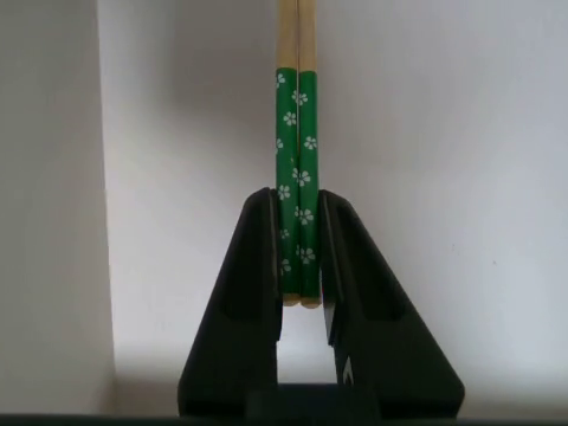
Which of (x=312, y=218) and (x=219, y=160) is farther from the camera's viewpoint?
(x=219, y=160)

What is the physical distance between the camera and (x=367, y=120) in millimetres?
216

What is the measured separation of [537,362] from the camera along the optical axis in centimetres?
24.9

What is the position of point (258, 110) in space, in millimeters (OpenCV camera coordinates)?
(-15, -58, 217)

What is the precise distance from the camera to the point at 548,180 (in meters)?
0.218

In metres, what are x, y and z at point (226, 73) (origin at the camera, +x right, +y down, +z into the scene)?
(-0.032, -0.077, 0.213)

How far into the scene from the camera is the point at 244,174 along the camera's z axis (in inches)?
8.83

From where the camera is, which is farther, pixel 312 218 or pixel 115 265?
pixel 115 265

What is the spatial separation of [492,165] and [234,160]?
144mm

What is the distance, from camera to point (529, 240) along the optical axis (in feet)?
0.745

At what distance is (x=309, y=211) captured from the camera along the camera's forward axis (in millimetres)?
124

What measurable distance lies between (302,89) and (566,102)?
162 millimetres

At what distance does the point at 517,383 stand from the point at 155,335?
0.238m

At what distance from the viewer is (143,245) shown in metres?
0.236

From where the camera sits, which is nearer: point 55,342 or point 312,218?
point 312,218

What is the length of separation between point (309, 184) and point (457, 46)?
14.1 centimetres

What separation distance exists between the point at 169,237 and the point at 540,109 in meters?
0.219

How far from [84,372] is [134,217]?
0.093 m

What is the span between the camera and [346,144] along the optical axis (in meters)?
0.218

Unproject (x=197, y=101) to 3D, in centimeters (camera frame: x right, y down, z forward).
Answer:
(-4.9, -6.3, 21.7)

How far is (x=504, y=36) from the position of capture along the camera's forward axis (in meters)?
0.203
